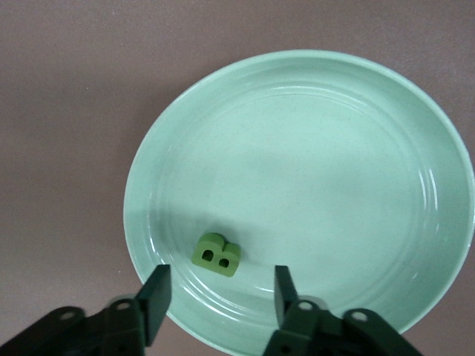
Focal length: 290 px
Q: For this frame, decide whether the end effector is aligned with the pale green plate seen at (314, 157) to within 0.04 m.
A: No
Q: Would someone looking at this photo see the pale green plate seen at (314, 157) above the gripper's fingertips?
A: Yes
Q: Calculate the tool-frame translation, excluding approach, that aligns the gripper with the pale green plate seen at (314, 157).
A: Right: 5.5 cm, up: 7.5 cm
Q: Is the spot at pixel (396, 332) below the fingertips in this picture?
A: Yes
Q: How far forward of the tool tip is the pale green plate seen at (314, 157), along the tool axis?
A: Roughly 1.5 cm
